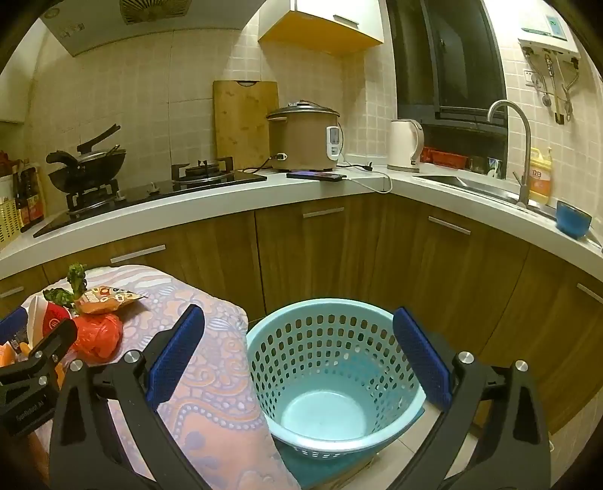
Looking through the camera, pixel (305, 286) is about 73.7 centimetres away.
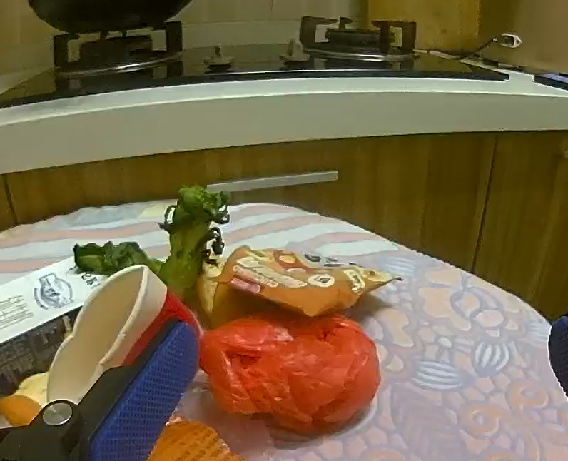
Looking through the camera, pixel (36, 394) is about 20.3 centimetres away.
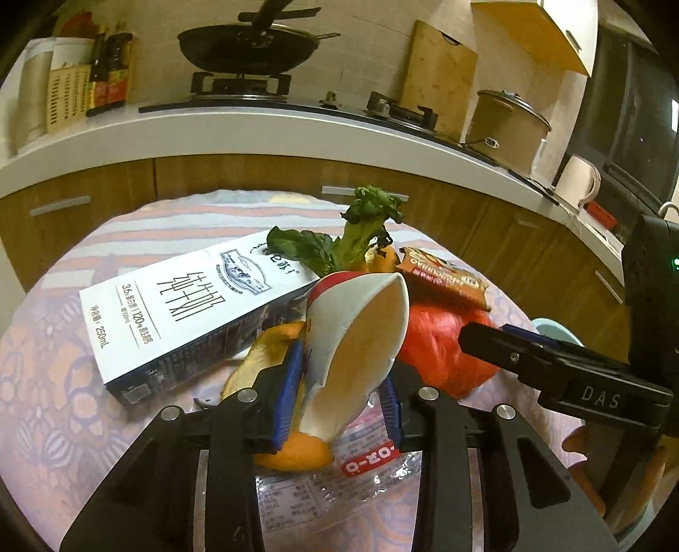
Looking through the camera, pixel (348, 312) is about 8.5 centimetres away.
